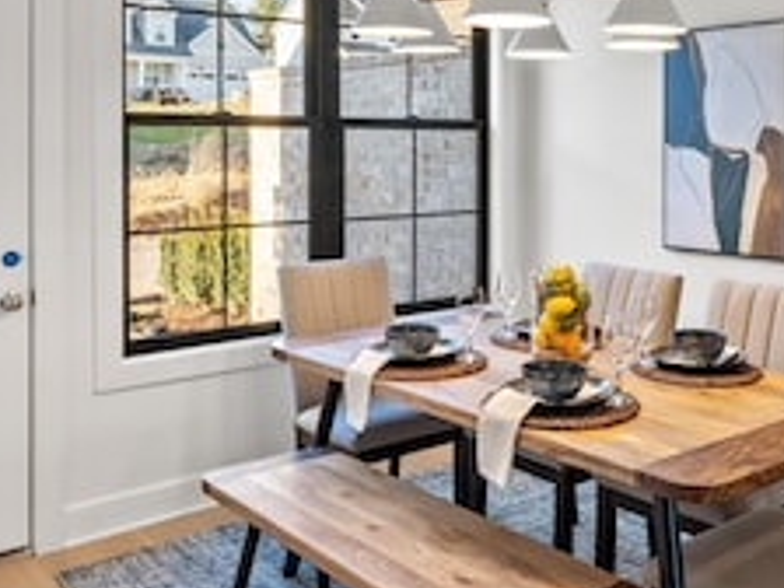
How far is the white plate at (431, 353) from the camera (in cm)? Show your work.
Endpoints: (388, 356), (467, 350)
True size ≈ 21.4 cm
Size in the image = √((467 - 388)² + (356 - 350)²) = 79 px
Focal length ≈ 1040 px
Depth = focal length · true size / size in the image = 1040 · 21.4 / 79 = 281.7 cm
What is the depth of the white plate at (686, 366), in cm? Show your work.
Endpoints: (652, 360), (751, 361)
True size ≈ 26.2 cm
Size in the image = √((751 - 652)² + (361 - 360)²) = 99 px
Depth = focal length · true size / size in the image = 1040 · 26.2 / 99 = 275.2 cm
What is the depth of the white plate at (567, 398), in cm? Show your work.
Endpoints: (498, 391), (617, 386)
True size ≈ 27.6 cm
Size in the image = √((617 - 498)² + (391 - 386)²) = 119 px
Depth = focal length · true size / size in the image = 1040 · 27.6 / 119 = 241.2 cm
